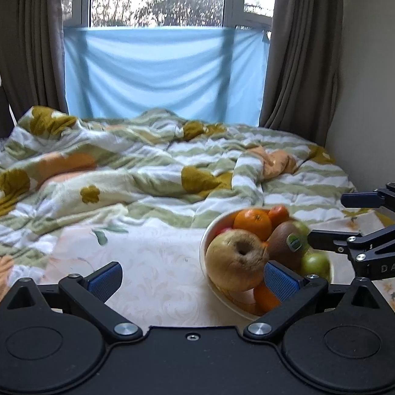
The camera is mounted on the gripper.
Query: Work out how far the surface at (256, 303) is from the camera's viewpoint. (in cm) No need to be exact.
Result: About 24 cm from the camera.
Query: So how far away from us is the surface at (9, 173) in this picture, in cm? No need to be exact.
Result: Roughly 65 cm from the viewpoint.
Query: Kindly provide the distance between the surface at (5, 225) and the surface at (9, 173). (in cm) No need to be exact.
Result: About 23 cm.
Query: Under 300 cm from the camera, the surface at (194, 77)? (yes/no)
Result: Yes.
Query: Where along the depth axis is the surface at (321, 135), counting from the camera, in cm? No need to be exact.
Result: Roughly 128 cm from the viewpoint.
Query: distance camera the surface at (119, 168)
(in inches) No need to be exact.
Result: Around 32 in.
